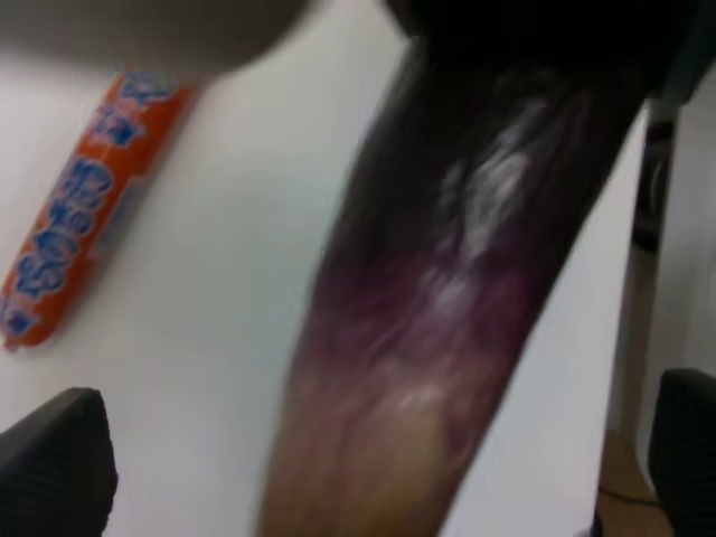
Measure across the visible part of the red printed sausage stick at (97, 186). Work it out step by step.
Physical size: about 12.5 cm
Endpoints: (6, 345), (157, 82)
Apparent size = sqrt((157 - 6)^2 + (345 - 82)^2) = 303 px
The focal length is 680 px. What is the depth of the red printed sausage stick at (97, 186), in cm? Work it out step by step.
Distance from the camera = focal length * physical size / apparent size = 680 * 12.5 / 303 = 28.1 cm
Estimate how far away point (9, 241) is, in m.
0.301
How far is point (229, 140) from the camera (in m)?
0.291
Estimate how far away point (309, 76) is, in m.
0.287
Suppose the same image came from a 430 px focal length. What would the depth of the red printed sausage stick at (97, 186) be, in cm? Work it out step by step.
Distance from the camera = focal length * physical size / apparent size = 430 * 12.5 / 303 = 17.7 cm
